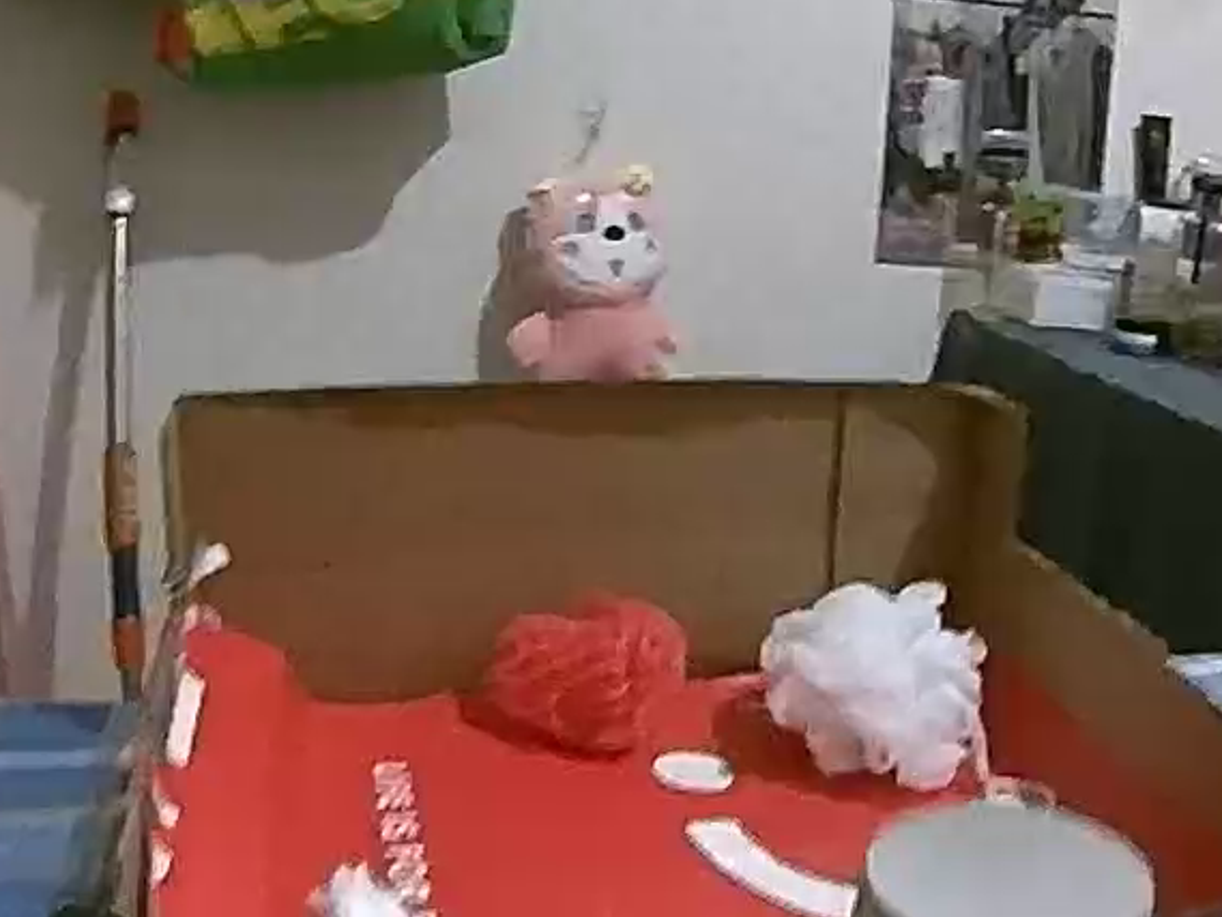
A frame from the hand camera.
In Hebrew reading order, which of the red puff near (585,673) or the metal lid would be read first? the metal lid
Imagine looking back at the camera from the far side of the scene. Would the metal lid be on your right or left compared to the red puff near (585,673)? left
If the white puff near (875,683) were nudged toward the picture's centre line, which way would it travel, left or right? left
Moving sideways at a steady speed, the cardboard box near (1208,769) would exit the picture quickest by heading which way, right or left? right
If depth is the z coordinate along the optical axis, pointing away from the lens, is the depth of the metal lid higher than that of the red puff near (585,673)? no
